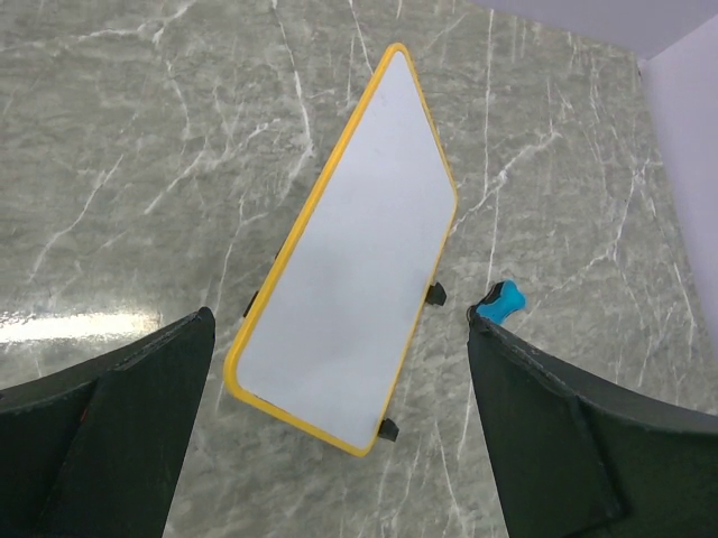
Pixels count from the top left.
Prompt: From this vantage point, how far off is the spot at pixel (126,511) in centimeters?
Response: About 9.4 centimeters

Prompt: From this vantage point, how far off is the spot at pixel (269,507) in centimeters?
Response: About 37.5 centimeters

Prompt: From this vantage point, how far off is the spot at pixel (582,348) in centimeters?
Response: About 56.5 centimeters

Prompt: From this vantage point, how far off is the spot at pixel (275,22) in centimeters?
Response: About 48.6 centimeters

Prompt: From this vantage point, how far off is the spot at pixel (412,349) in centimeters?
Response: About 46.4 centimeters

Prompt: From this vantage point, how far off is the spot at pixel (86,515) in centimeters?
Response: About 8.1 centimeters

